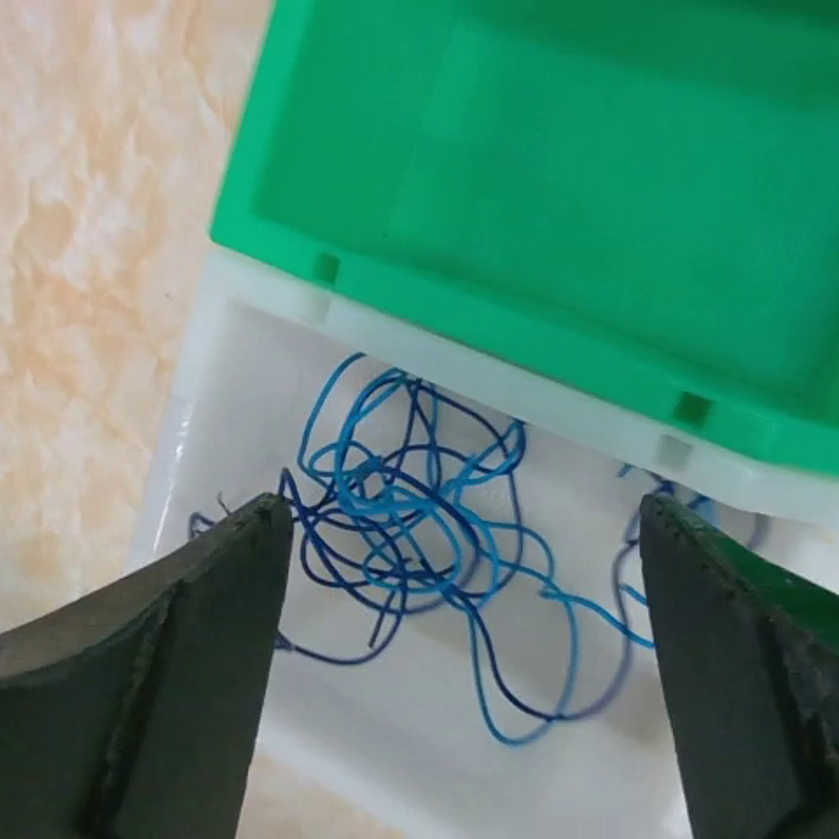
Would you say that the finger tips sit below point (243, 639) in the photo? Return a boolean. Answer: False
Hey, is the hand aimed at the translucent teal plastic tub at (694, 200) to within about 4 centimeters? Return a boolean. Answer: False
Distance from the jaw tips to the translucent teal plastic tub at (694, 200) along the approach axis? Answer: 4.4 inches
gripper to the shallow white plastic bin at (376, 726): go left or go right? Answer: Left
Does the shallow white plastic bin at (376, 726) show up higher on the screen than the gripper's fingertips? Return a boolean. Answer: False
